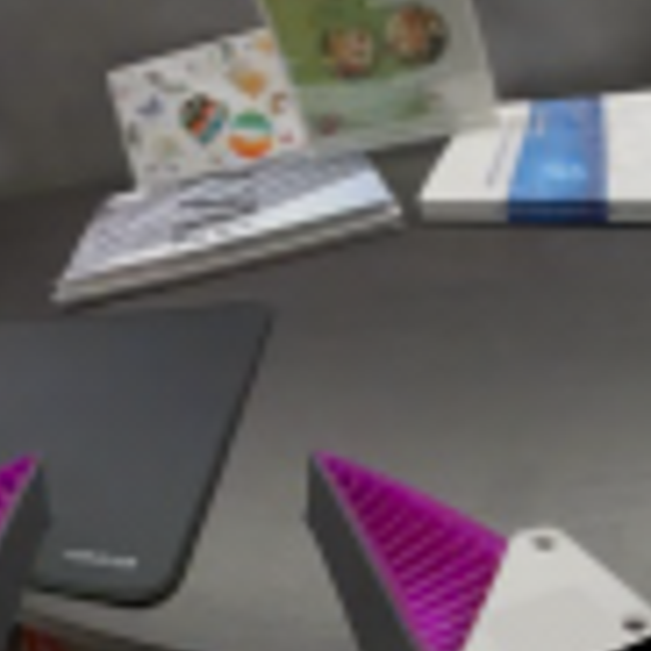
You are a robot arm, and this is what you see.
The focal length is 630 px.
Can the camera see the booklet right now? Return a boolean.
true
What's the z-distance of the grey table at [547, 389] from the camera (m)?
about 0.325 m
